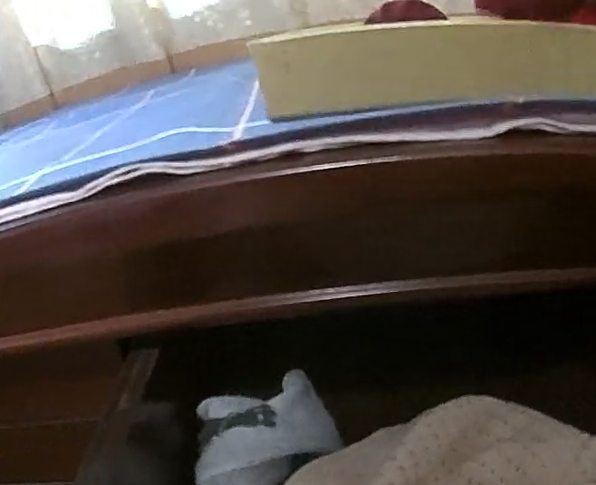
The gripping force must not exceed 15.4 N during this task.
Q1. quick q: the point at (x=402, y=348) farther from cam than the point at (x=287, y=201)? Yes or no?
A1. yes

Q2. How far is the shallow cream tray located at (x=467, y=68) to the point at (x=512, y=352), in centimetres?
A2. They're about 17.6 cm apart.

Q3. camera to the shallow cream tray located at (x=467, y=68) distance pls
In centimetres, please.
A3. Around 20.1 cm.

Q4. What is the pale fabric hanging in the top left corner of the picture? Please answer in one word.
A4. Curtain

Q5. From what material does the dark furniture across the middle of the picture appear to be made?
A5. Dark brown wood

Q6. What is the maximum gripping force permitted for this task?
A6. 15.4 N

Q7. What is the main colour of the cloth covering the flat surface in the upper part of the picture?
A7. The cloth is mainly blue.

